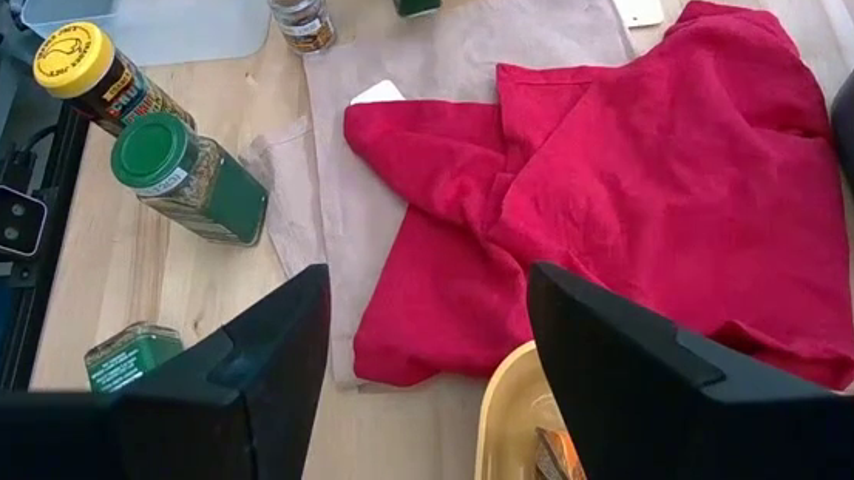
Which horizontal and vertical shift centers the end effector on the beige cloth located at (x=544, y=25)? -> Right: 0.108m; up: 0.049m.
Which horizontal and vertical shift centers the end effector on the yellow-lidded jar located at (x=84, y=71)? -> Left: 0.187m; up: 0.025m.
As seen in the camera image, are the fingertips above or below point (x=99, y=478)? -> Above.
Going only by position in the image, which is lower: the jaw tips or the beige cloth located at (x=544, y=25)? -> The jaw tips.
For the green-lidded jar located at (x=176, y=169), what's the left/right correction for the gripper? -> Left: 0.116m.
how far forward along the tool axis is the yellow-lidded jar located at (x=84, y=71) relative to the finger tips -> 0.207m.
